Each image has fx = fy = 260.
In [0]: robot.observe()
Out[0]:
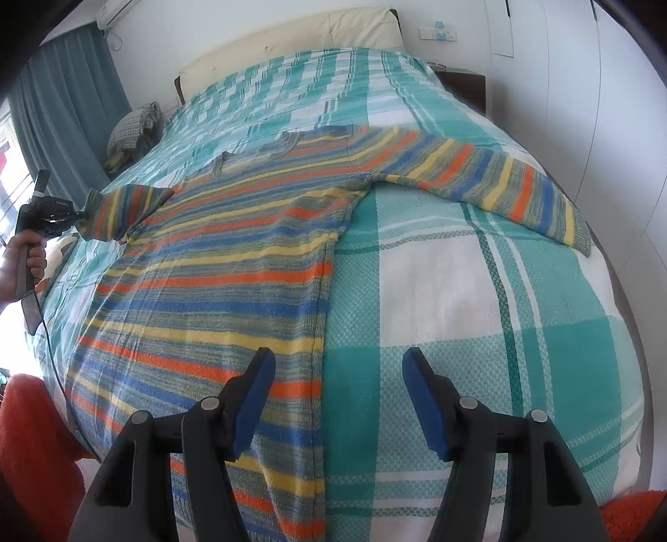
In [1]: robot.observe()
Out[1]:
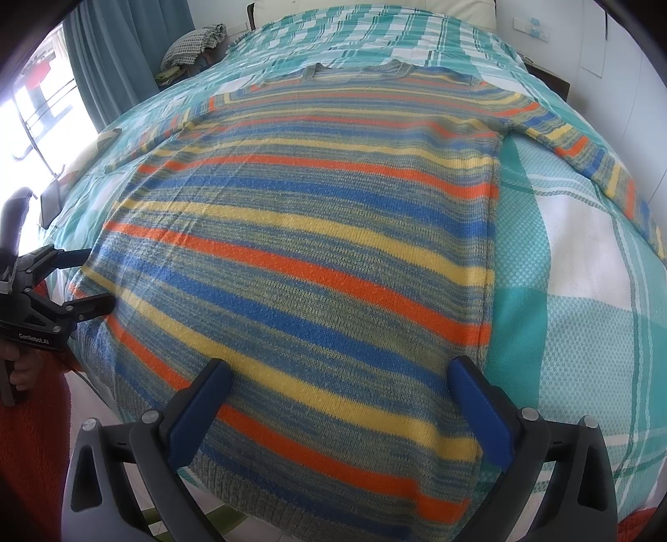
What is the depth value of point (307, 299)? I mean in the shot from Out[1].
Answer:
About 4.4 inches.
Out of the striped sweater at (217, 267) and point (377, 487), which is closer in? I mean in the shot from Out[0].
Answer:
Point (377, 487).
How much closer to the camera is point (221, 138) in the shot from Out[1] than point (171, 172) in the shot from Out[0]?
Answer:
11.4 inches.
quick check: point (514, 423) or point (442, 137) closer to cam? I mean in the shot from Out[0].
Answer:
Point (514, 423).
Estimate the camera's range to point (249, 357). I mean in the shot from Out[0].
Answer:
About 6.2 inches.
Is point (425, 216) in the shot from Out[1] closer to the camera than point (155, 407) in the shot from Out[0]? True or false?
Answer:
True.
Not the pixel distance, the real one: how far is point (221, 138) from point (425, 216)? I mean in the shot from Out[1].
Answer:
About 8.8 inches.
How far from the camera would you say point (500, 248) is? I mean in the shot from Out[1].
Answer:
About 4.4 inches.
